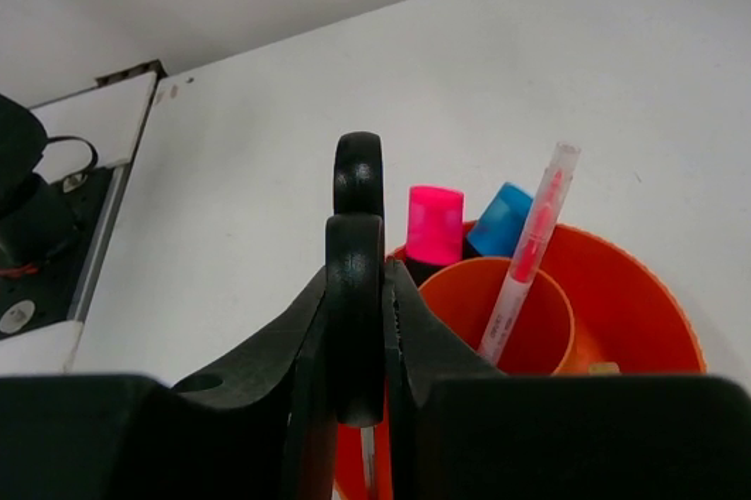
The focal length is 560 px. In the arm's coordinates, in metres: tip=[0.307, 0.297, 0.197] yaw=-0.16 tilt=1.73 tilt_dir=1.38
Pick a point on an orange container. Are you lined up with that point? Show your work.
Orange container: at (627, 321)
Spot straight below the gripper: (366, 273)
Offset right in the picture ≈ 0.088 m
Offset up in the picture ≈ 0.046 m (measured parallel to the ground, though from here the point appears below the landing spot)
Picture right, in the arm's axes = (cos(yaw), sin(yaw)) = (cos(-0.16), sin(-0.16)) = (0.987, -0.159)
Picture up, in the arm's axes = (-sin(yaw), cos(yaw)) = (0.159, 0.987)
Move = offset right × picture right + offset up × picture up = 0.088 × (0.987, -0.159) + 0.046 × (0.159, 0.987) = (0.094, 0.031) m
Goal = tip + move = (0.307, 0.297) + (0.094, 0.031) = (0.401, 0.328) m
Distance to move = √(0.094² + 0.031²) = 0.099 m
Lined up (within 0.02 m)? 0.099 ≥ 0.02, so no
